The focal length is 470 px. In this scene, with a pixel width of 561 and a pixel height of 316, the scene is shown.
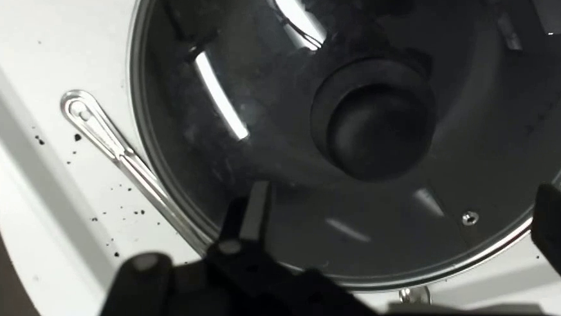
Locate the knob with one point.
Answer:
(381, 131)

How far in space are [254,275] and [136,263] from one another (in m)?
0.03

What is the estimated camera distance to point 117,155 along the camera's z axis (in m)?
0.42

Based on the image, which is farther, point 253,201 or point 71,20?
point 71,20

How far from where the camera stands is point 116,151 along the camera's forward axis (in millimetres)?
422

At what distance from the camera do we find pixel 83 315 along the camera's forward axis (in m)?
0.51

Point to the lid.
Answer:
[511,107]

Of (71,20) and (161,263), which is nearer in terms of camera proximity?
(161,263)

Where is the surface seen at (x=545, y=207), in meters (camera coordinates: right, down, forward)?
(0.086, 0.016, 0.148)

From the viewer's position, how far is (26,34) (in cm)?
38.6

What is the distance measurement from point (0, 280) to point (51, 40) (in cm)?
153.1

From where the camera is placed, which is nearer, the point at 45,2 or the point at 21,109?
the point at 45,2

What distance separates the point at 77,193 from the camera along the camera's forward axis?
446mm

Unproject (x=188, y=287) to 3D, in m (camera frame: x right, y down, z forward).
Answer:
(-0.021, 0.030, 0.111)

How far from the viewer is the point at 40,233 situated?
468 mm

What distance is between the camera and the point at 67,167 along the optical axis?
43.6 centimetres

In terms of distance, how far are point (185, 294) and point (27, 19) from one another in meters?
0.35

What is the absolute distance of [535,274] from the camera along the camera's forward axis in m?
0.41
